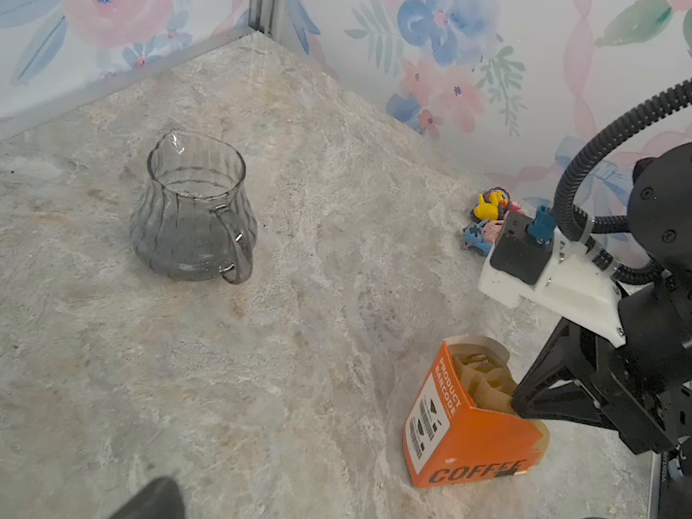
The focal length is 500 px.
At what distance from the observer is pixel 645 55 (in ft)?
1.786

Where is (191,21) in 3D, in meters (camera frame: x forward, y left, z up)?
(0.725, 0.211, 0.316)

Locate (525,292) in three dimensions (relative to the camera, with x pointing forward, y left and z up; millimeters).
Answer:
(293, -111, -19)

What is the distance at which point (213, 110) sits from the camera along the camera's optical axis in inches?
25.44

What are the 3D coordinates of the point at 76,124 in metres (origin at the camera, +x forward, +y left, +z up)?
(0.580, 0.280, 0.139)

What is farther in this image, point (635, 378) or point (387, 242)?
point (387, 242)

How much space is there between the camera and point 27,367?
1.395ft

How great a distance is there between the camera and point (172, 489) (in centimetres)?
10.1

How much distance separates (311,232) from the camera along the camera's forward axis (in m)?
0.562

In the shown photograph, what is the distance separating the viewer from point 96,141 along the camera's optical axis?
57.2cm

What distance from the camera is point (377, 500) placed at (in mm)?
413

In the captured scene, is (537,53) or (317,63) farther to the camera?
(317,63)

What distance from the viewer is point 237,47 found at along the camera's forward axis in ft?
2.428

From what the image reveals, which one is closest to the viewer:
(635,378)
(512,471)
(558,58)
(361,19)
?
(635,378)

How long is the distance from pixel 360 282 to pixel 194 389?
7.20 inches

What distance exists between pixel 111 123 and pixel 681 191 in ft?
1.877

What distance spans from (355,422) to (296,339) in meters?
0.089

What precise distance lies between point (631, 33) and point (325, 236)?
0.435 m

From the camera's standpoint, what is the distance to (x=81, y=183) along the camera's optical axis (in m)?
0.536

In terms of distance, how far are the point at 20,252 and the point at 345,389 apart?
298mm

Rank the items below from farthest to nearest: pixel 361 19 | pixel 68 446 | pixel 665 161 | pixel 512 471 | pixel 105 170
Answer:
pixel 361 19 > pixel 105 170 > pixel 512 471 > pixel 68 446 > pixel 665 161

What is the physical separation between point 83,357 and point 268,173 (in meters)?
0.258

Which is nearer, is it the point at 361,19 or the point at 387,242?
the point at 387,242
